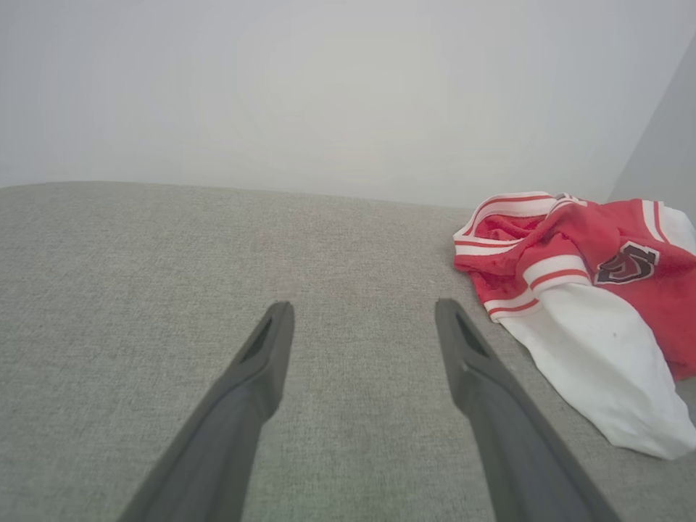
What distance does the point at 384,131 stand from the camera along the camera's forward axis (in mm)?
570

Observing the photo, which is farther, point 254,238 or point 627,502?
point 254,238

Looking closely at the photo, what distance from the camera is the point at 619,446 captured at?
0.169m

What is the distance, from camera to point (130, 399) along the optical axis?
174mm

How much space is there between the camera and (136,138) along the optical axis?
1.831 ft

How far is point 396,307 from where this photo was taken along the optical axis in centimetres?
23.9

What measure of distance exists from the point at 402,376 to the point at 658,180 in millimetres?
758

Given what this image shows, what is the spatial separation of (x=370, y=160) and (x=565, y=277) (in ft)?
1.438

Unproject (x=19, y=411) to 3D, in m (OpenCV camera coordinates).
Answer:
(-0.155, 0.071, 0.166)

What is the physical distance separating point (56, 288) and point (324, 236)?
19.0 centimetres

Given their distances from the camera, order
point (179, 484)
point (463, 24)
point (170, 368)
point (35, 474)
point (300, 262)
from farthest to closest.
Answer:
point (463, 24) > point (300, 262) > point (170, 368) > point (35, 474) > point (179, 484)

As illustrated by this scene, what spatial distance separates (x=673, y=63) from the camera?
525mm

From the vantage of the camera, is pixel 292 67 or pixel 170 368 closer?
pixel 170 368

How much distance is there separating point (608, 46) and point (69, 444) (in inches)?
29.46

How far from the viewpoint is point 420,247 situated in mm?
308

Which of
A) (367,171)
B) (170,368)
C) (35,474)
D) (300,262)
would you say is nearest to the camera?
(35,474)

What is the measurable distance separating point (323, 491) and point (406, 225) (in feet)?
0.818

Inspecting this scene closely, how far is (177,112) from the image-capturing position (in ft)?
1.771

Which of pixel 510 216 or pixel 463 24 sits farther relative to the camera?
pixel 463 24

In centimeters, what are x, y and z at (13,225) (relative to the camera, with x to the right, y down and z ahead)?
(-28.2, -3.0, 30.6)

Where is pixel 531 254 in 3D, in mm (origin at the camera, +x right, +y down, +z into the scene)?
(118, -5, 221)

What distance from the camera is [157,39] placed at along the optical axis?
1.601ft

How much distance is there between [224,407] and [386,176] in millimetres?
576
